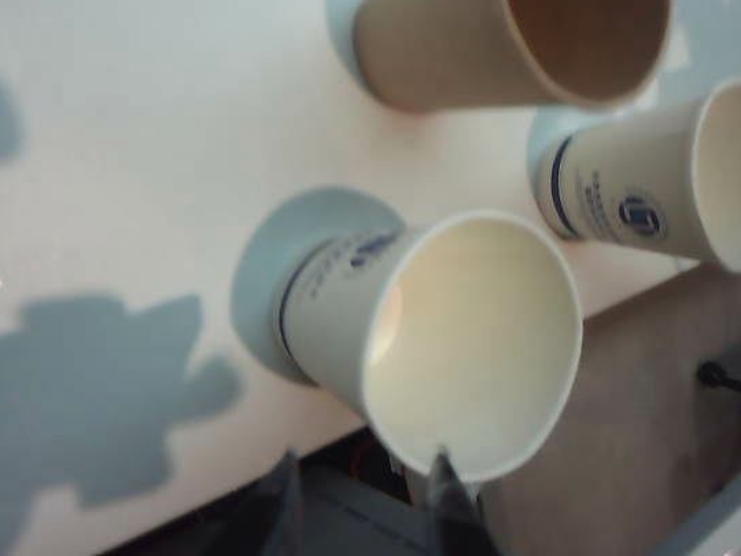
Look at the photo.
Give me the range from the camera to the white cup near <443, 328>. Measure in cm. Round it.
22 centimeters
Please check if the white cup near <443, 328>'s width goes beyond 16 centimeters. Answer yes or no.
No
